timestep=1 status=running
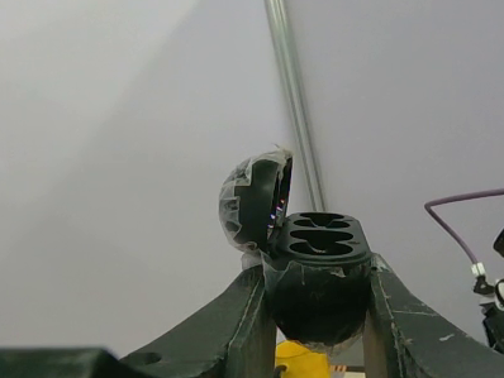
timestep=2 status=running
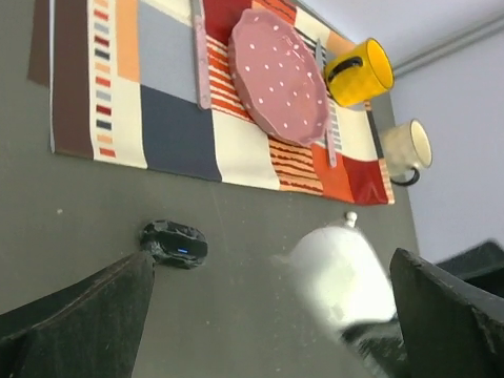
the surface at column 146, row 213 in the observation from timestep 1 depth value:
0.836 m
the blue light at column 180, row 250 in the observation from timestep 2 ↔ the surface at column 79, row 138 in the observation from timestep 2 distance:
0.126 m
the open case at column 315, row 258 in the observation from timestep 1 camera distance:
0.118 m
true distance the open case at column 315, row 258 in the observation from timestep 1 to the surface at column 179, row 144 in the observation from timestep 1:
0.794 m
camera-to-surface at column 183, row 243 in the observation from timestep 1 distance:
0.872 m
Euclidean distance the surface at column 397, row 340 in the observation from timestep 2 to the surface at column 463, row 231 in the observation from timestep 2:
0.720 m
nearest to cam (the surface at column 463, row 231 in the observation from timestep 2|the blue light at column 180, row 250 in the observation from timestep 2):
The blue light at column 180, row 250 in the observation from timestep 2
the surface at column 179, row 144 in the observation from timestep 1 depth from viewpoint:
0.894 m
